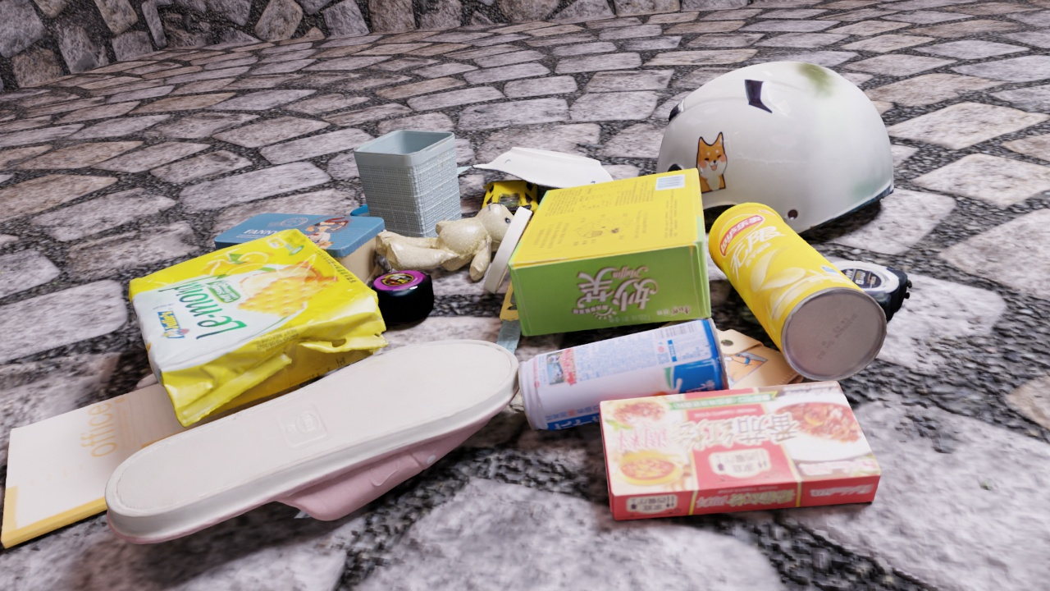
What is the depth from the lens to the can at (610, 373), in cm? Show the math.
Opposite edges: (522, 397), (721, 353)
Real size across the line of sight ≈ 13.8 cm
Size in pixels = √((721 − 522)² + (397 − 353)²) = 204 px
Focal length ≈ 750 px
Depth = focal length × real size / size in pixels = 750 × 13.8 / 204 = 50.7 cm
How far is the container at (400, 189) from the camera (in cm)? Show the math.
Opposite edges: (361, 182), (458, 182)
Real size across the line of sight ≈ 11.2 cm
Size in pixels = 458 − 361 = 97 px
Depth = focal length × real size / size in pixels = 750 × 11.2 / 97 = 86.6 cm
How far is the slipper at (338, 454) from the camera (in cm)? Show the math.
Opposite edges: (114, 532), (518, 370)
Real size across the line of sight ≈ 28.5 cm
Size in pixels = √((518 − 114)² + (532 − 370)²) = 435 px
Depth = focal length × real size / size in pixels = 750 × 28.5 / 435 = 49.1 cm
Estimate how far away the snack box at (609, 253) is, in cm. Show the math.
Opposite edges: (507, 263), (707, 242)
Real size across the line of sight ≈ 18.2 cm
Size in pixels = √((707 − 507)² + (263 − 242)²) = 201 px
Depth = focal length × real size / size in pixels = 750 × 18.2 / 201 = 67.9 cm
